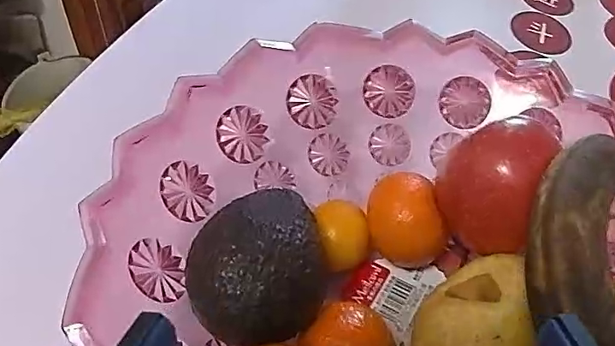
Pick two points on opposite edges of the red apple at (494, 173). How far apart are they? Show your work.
True span ≈ 6.1 cm
Opposite edges: (468, 247), (515, 117)
Span in the image = √((515 − 468)² + (247 − 117)²) = 138 px
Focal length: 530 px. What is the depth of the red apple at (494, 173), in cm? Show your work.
Depth = focal length × true span ÷ span in the image = 530 × 6.1 ÷ 138 = 23.4 cm
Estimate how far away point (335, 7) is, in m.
0.42
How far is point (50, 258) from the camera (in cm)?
25.5
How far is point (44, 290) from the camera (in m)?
0.24
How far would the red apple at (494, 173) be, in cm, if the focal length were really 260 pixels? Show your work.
Depth = focal length × true span ÷ span in the image = 260 × 6.1 ÷ 138 = 11.5 cm
